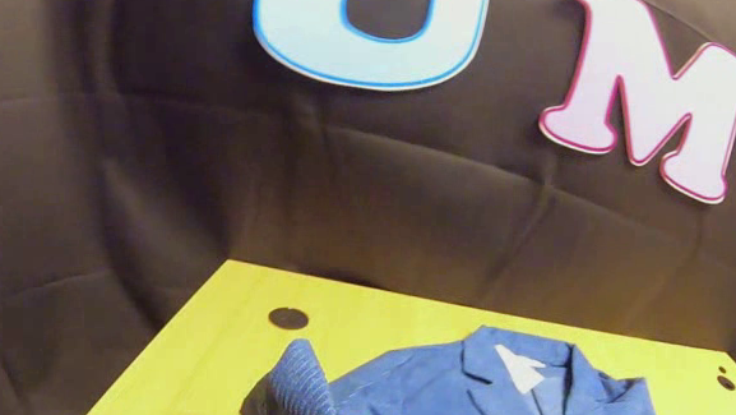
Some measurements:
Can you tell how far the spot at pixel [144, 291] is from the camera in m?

Around 0.654m.

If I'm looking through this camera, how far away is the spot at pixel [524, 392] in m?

Around 0.416m.

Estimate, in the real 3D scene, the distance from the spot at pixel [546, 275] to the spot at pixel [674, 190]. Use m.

Around 0.277m.

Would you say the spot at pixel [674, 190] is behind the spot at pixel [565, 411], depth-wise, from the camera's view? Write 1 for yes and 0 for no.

1

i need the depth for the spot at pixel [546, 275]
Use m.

Around 0.609m.

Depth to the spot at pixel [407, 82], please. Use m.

Around 0.507m.

